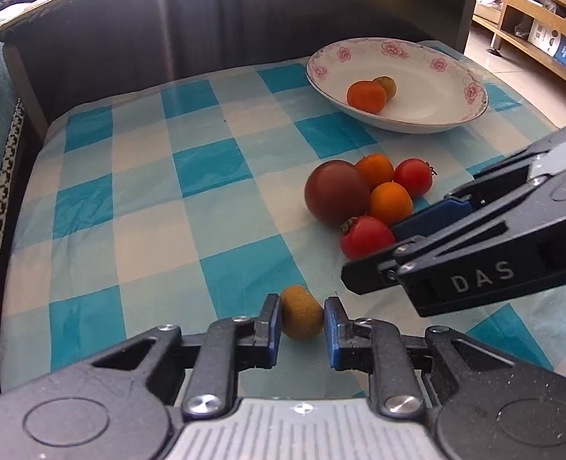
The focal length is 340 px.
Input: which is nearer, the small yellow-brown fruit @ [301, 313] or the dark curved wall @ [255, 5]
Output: small yellow-brown fruit
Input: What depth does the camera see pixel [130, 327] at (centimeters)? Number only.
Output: 17.9
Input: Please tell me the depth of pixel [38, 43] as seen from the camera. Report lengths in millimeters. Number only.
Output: 239
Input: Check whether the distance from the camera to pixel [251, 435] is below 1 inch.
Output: no
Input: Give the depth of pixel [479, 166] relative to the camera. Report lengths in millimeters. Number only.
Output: 256
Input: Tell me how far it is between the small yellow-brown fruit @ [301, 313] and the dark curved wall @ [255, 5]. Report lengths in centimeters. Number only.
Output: 32.7
